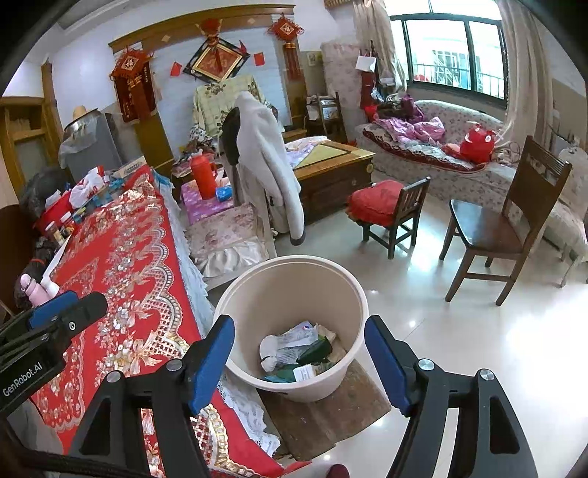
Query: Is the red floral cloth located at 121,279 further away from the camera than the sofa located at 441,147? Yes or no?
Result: no
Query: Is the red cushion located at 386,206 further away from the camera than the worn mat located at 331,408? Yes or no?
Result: yes
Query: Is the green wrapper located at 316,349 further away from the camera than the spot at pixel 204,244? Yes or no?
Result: no
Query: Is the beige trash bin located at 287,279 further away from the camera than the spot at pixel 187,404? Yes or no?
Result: yes
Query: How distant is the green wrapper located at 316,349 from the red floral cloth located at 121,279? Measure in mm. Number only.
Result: 486
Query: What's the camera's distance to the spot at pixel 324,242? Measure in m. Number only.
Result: 1.552
